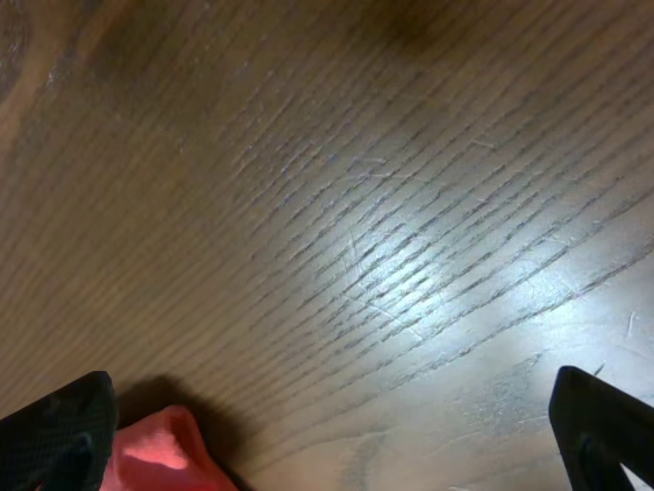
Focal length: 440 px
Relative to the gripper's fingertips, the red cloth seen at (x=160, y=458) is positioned 8 centimeters to the left, 10 centimeters down and 7 centimeters forward.
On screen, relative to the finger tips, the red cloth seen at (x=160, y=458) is lower.
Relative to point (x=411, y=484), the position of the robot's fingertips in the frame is higher.
